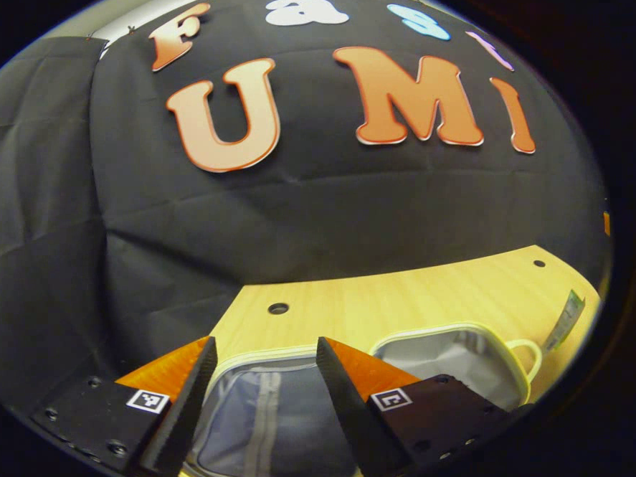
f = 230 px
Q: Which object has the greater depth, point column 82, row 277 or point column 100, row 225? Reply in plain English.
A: Farther: point column 100, row 225
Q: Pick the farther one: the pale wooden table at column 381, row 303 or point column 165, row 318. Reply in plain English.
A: Point column 165, row 318 is further.
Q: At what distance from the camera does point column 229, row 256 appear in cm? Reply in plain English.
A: Its depth is about 64.7 centimetres.
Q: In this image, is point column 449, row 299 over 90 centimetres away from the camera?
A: No
